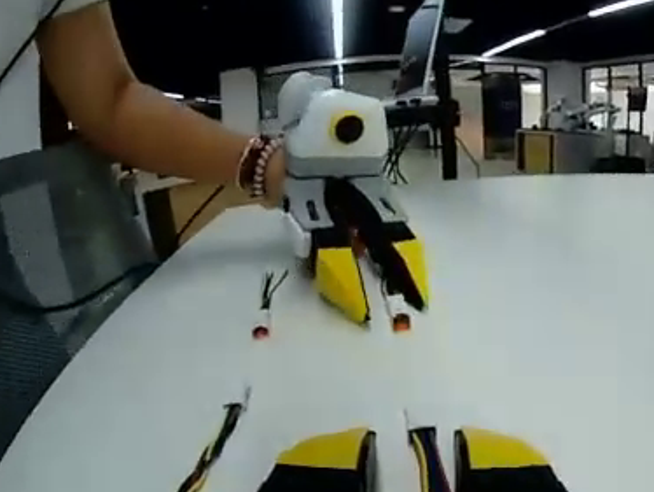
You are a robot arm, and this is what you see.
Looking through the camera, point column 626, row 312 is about 16.1 cm away.
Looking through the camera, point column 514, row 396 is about 12.8 cm away.
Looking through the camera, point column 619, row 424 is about 9.5 cm away.
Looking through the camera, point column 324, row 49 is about 567.2 cm away.
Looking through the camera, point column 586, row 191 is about 47.7 cm away.
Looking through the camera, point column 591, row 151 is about 407.7 cm away.
